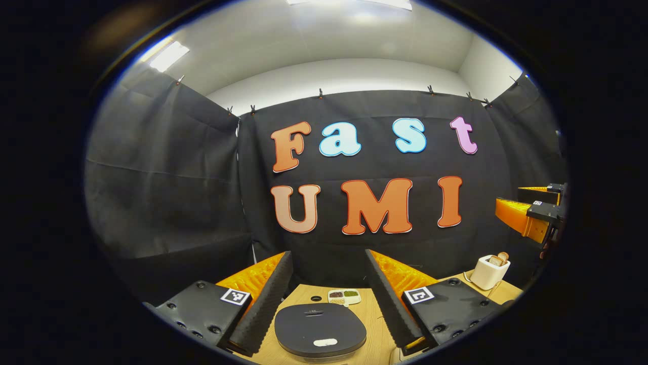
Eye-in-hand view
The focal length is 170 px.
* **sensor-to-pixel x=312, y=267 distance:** 81.5 cm.
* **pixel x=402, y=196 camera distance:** 69.9 cm.
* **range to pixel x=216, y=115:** 87.8 cm.
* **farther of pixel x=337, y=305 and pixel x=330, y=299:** Pixel x=330, y=299.
